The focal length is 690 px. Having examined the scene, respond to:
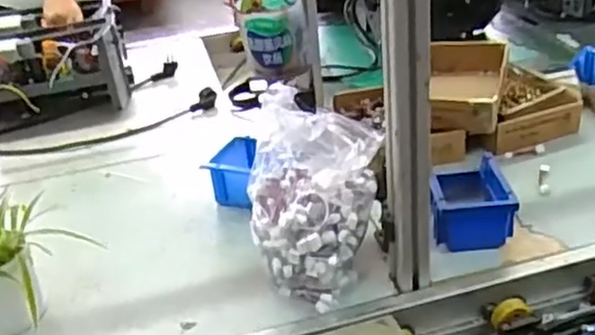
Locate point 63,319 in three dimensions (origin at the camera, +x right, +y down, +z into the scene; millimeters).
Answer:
(-285, 185, 863)

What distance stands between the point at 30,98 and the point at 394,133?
858mm

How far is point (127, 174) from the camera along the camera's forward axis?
1.177 m

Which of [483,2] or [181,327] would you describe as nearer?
[181,327]

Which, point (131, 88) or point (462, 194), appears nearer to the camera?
point (462, 194)

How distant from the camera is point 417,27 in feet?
2.226

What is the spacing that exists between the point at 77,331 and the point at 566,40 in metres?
1.167

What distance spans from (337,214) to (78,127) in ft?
2.595

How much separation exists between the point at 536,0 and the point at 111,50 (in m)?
1.034

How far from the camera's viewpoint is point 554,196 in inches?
38.45

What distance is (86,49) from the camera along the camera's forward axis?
1378mm

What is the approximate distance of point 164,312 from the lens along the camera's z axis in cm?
85.4

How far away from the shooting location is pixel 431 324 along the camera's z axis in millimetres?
855

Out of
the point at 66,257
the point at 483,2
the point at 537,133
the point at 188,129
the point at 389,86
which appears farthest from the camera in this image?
the point at 483,2

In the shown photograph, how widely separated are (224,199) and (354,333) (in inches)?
13.80

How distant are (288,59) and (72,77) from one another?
2.857 ft

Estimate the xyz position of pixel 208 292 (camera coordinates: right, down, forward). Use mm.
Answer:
(-110, 156, 875)

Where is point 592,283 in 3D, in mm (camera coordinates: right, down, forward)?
(376, 147, 867)

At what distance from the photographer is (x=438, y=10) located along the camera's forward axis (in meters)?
1.469

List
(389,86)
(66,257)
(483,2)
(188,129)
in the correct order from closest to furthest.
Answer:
(389,86) < (66,257) < (188,129) < (483,2)

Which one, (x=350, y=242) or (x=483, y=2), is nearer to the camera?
(x=350, y=242)

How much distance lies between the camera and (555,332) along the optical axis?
2.655ft

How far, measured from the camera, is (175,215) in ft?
3.412
